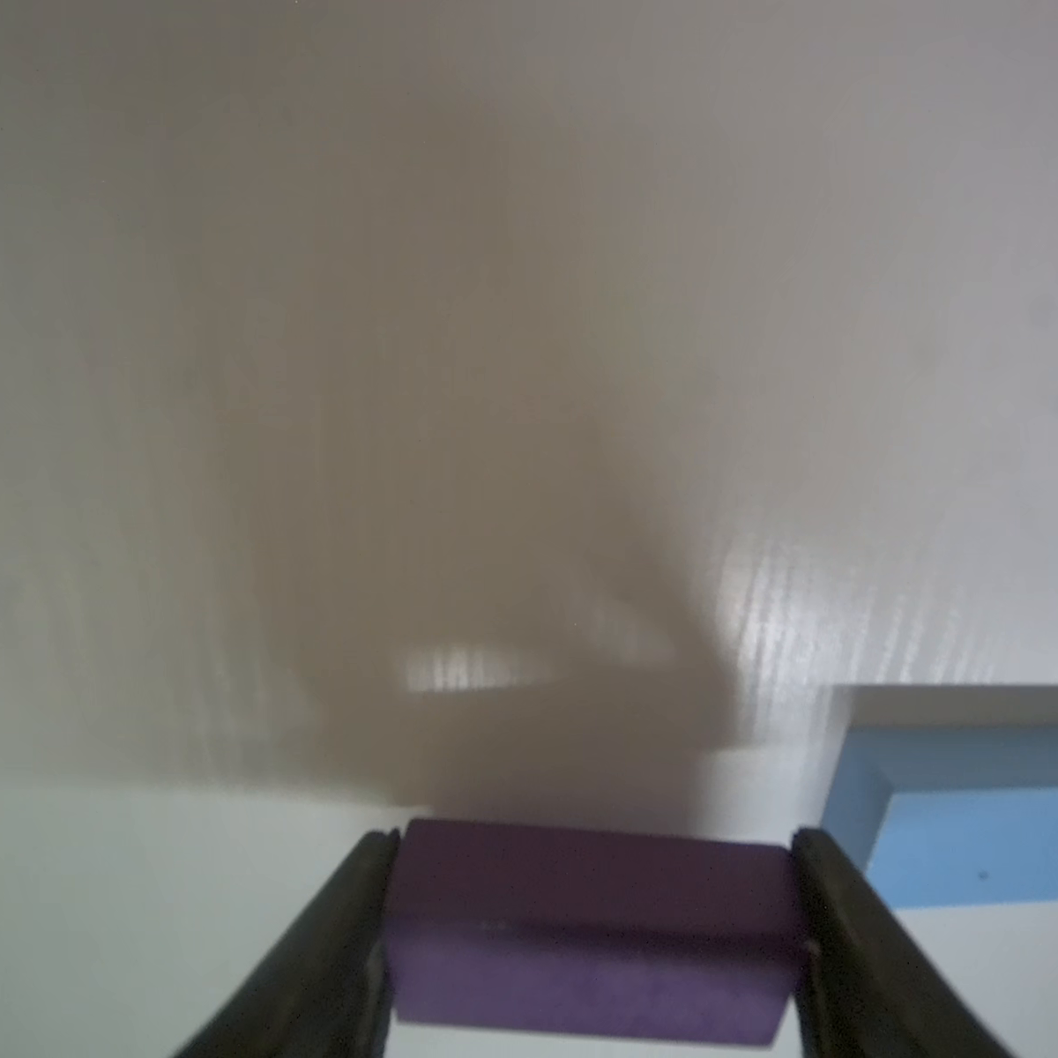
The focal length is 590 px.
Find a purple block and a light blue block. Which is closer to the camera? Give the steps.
Purple block: pixel (547, 927), depth ≈ 8.0 cm
Light blue block: pixel (964, 813), depth ≈ 10.0 cm
Compare the depths: 8.0 < 10.0
Closer: purple block
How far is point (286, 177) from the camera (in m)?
0.068
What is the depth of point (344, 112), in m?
0.066
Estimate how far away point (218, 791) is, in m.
0.099
